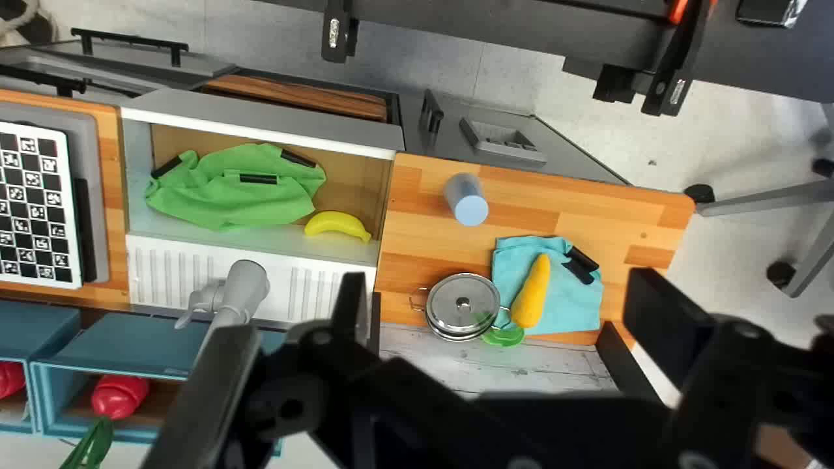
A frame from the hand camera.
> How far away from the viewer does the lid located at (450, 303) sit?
0.657 metres
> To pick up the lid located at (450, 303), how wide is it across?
0.101 metres
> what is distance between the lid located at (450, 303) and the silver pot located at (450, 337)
0.047 metres
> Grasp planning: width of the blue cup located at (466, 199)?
0.041 metres
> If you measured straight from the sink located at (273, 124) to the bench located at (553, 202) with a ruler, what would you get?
0.374 metres
